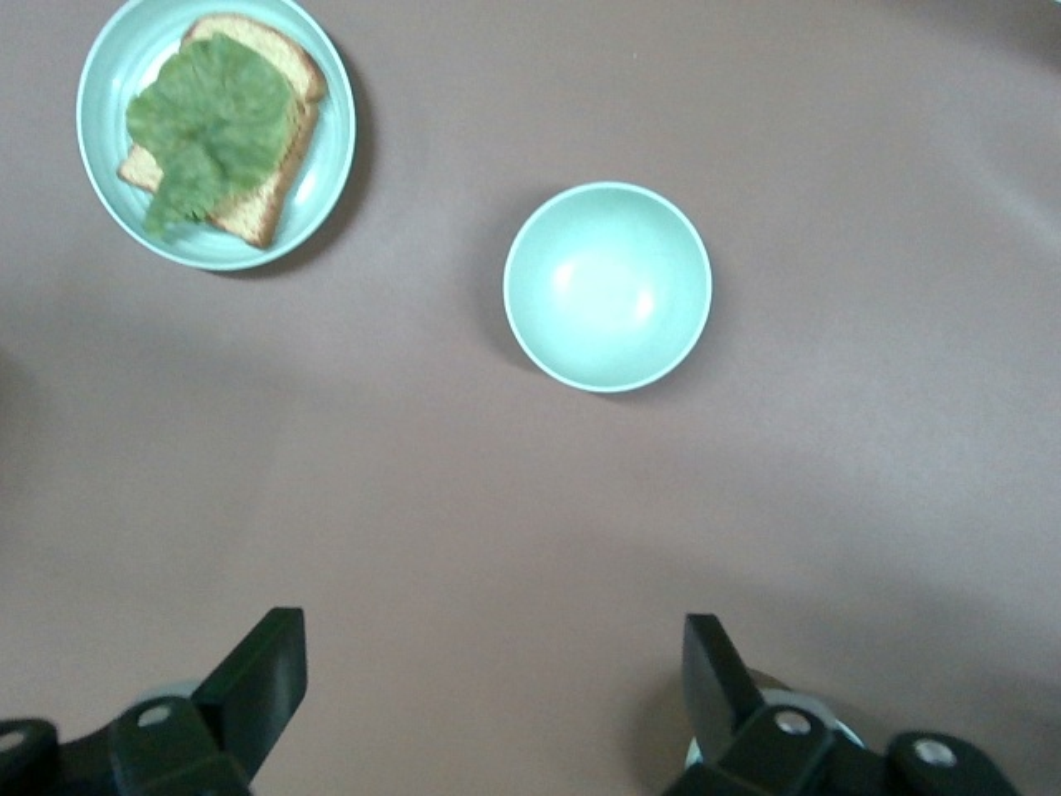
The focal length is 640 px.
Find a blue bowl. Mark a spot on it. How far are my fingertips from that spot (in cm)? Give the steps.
Where the fingertips would meet: at (495, 648), depth: about 16.4 cm
Blue bowl: at (609, 266), depth: about 46.1 cm
Forward = object depth - fingertip depth = 46.1 - 16.4 = 29.7 cm
Right of the fingertips: about 6.3 cm
Down from the fingertips: about -16.2 cm
Straight-line distance = sqrt(forward^2 + right^2 + down^2) = sqrt(29.7^2 + 6.3^2 + (-16.2)^2) = 34.4 cm
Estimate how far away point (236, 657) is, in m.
0.125
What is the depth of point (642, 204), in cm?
42.3
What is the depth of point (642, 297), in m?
0.460
